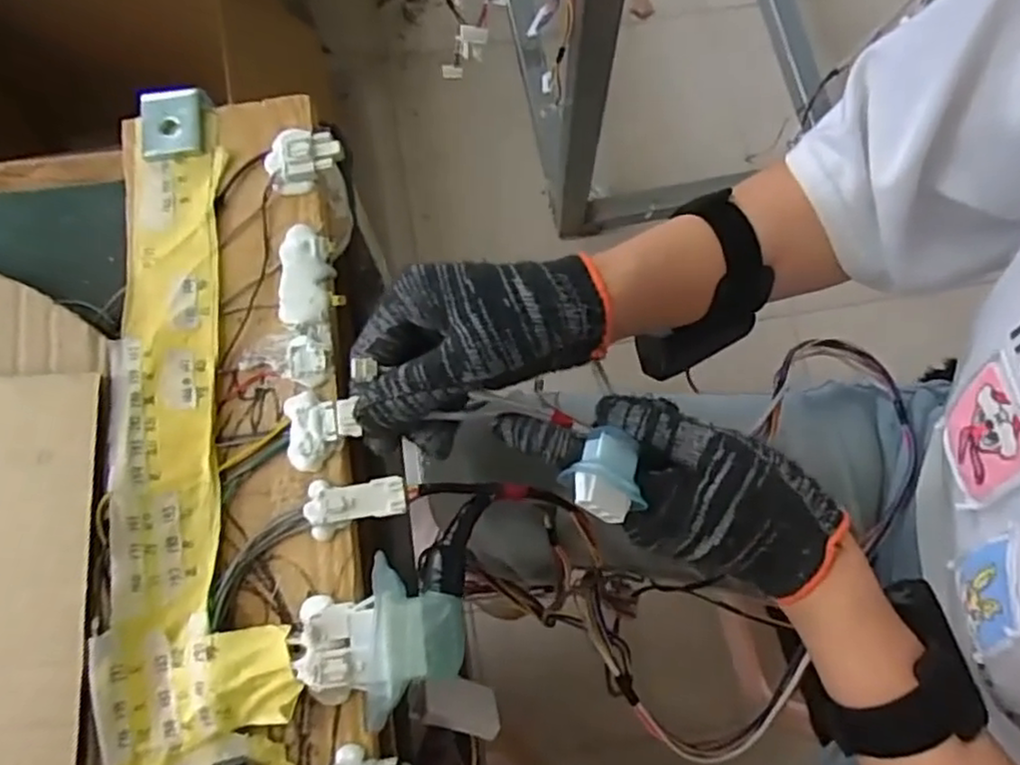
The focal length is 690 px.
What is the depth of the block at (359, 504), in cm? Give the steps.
Endpoints: (303, 515), (403, 480)
Actual size ≈ 4.7 cm
Apparent size = √((403 - 303)² + (515 - 480)²) = 106 px
Distance from the camera = focal length · actual size / apparent size = 690 · 4.7 / 106 = 30.6 cm
